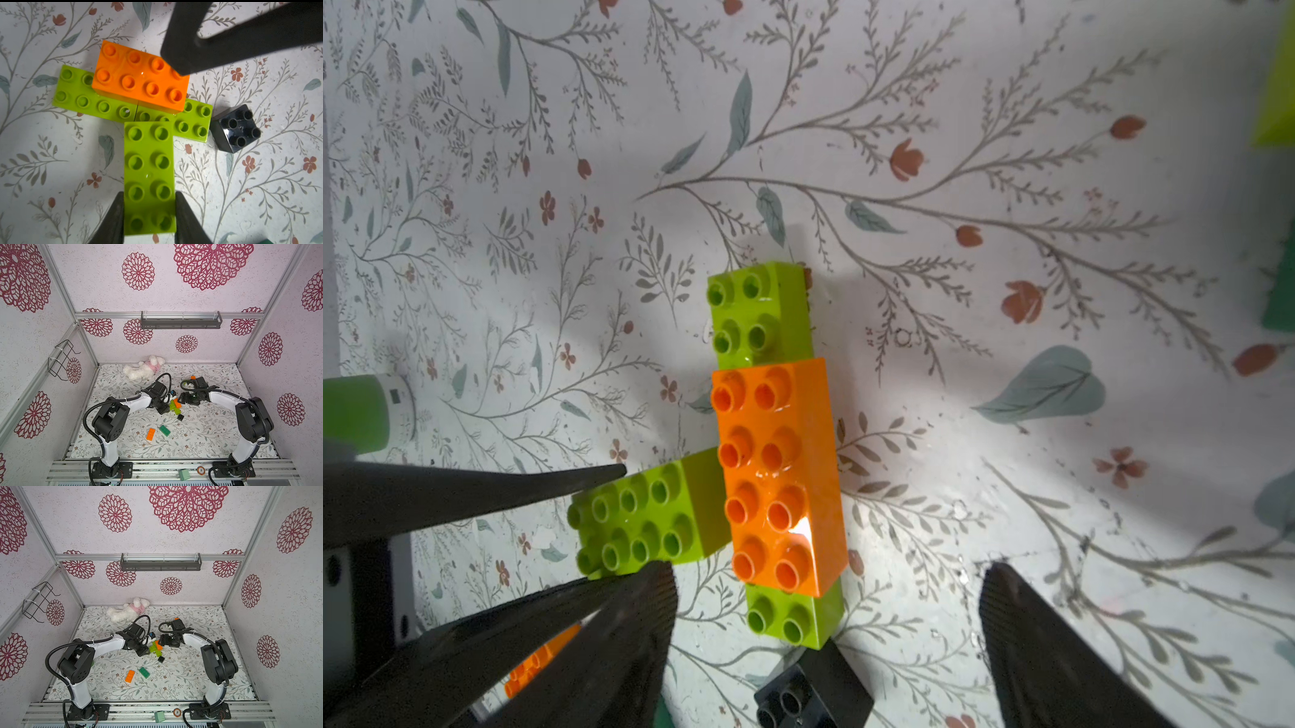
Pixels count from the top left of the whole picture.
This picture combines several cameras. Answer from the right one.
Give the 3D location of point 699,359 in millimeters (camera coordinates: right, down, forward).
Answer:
(-49, -2, 188)

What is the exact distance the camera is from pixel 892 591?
14.9 cm

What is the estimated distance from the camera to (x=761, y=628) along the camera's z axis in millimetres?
143

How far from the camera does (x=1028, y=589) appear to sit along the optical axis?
81 millimetres

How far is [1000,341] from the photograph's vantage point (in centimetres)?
12.1

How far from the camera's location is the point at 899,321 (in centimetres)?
13.7

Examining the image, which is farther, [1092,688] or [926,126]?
[926,126]

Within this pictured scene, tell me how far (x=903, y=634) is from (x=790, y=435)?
0.089 meters

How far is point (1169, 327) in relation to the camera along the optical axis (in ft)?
0.328

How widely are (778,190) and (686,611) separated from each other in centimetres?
19.4

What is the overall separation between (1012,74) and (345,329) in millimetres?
638

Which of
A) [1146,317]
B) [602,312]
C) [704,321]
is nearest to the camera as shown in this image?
[1146,317]

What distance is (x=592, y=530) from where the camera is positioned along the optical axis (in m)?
0.156

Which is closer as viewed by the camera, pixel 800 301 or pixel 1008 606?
pixel 1008 606

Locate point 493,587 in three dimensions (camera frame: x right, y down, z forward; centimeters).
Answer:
(-24.0, 16.0, 32.7)

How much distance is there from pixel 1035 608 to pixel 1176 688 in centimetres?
7.6

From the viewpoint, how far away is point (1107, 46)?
101 mm

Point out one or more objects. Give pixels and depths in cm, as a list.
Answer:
- green tape roll (345, 413): 33.5 cm
